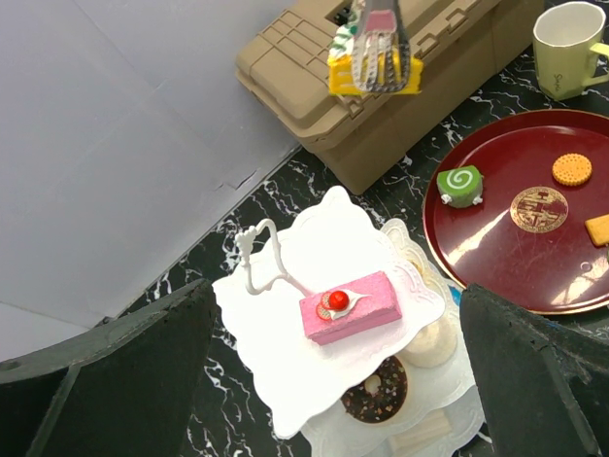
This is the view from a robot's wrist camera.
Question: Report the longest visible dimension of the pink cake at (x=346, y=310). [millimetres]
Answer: 66

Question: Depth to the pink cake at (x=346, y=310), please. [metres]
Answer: 0.281

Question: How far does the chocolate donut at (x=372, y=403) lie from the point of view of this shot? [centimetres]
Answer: 37.1

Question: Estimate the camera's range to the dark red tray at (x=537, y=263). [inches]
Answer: 20.7

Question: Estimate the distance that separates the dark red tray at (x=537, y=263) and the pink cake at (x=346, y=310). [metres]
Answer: 0.346

